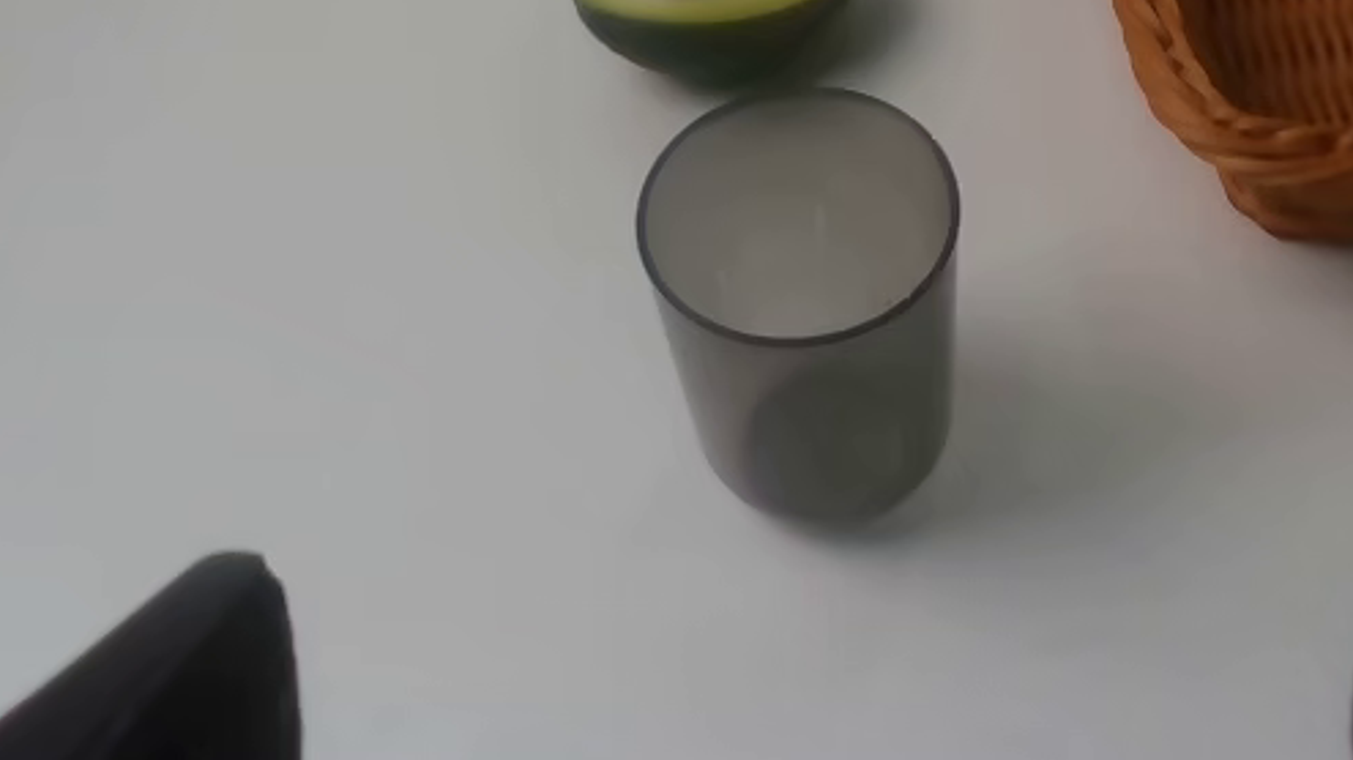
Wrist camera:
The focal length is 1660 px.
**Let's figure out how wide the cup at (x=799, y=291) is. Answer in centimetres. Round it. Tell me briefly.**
The width across the cup at (x=799, y=291) works out to 5 centimetres.

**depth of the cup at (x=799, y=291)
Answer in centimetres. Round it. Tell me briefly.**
In this image, the depth of the cup at (x=799, y=291) is roughly 29 centimetres.

